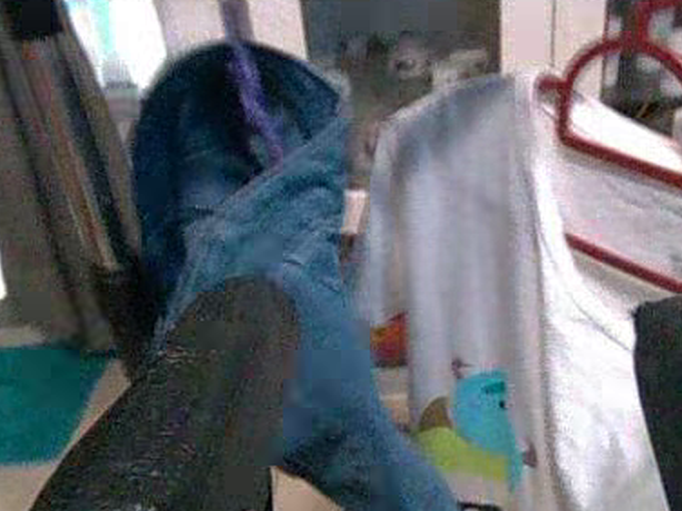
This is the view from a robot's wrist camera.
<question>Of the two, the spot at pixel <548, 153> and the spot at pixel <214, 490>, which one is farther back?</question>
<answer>The spot at pixel <548, 153>.</answer>
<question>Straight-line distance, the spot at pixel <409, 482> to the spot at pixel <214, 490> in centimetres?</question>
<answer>22.3 cm.</answer>
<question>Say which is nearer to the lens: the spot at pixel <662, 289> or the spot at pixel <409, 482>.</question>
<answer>The spot at pixel <409, 482>.</answer>
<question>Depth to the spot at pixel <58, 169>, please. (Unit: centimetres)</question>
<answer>35.7 cm.</answer>
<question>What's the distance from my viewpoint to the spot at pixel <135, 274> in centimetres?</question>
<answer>40.3 cm.</answer>
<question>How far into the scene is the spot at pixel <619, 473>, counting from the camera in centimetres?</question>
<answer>37.3 cm.</answer>
